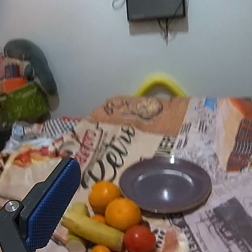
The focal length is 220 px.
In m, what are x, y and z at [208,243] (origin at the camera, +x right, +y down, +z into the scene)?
(0.124, 0.200, 0.303)

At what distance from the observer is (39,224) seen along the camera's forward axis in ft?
0.265

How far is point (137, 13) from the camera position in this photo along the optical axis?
1.286 m

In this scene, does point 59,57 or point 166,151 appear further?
point 59,57

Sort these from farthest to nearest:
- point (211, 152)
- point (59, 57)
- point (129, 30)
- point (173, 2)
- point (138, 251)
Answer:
point (59, 57) > point (129, 30) > point (173, 2) > point (211, 152) > point (138, 251)

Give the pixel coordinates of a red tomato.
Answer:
(139, 240)

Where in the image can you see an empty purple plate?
(166,185)

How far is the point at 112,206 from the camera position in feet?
1.184

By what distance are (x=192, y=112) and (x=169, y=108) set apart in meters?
0.088

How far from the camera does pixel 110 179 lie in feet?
1.641

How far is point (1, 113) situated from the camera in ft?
4.946

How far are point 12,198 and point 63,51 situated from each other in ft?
4.637

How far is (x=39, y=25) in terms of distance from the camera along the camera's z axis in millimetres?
1608

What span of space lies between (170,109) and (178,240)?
53.8 centimetres

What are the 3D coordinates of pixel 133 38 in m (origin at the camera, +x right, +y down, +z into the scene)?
(0.038, -0.614, 1.438)

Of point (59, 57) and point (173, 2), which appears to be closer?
point (173, 2)

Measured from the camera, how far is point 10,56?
5.352 ft

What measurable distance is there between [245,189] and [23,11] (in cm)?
205.3

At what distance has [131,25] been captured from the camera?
140.5 cm
